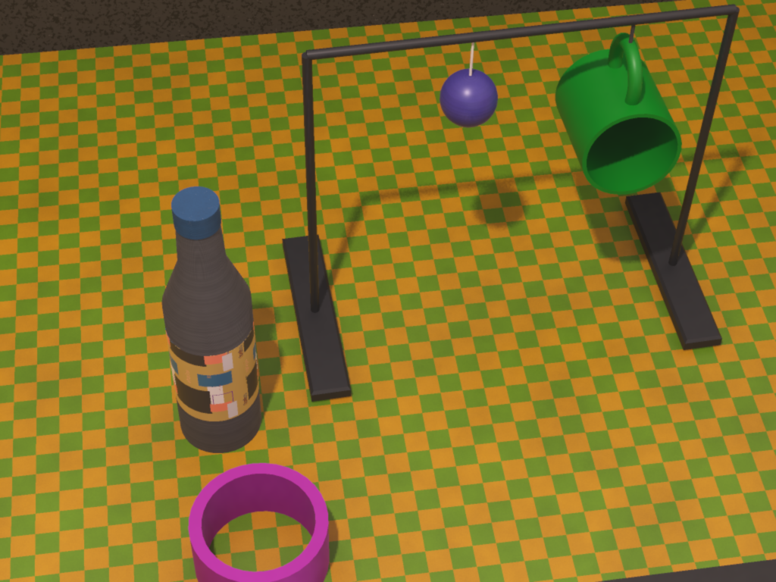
### Along the viewing direction, how far away is the mug near (608, 102)? Tell me briefly.
Relative to the camera, the mug near (608, 102) sits at a depth of 102.2 centimetres.

### Estimate depth: point (231, 274). Tell me briefly.
From the viewpoint of this photo, point (231, 274) is 97.2 centimetres away.

### What's the depth to the bottle near (210, 331)? Tell me briefly.
The z-distance from the camera to the bottle near (210, 331) is 97.7 centimetres.

### How much is the distance from the bottle near (210, 331) to the ball near (468, 98)? Tell me briefly.
Taking depth into account, the bottle near (210, 331) and the ball near (468, 98) are 23.2 centimetres apart.

### point (469, 5) vs the ball near (468, 98), which is further away
Tell me briefly.
As for point (469, 5) and the ball near (468, 98), the farther away is point (469, 5).

### How far away does point (189, 549) sit from the point where this was shot? Tell me briefly.
The depth of point (189, 549) is 103.1 centimetres.

### From the camera, how far is point (229, 328)? Tell me briefly.
From the lens, point (229, 328) is about 98.2 centimetres away.

### At what distance from the camera does point (382, 165) appear? Tell me briefly.
The distance from the camera to point (382, 165) is 127.8 centimetres.

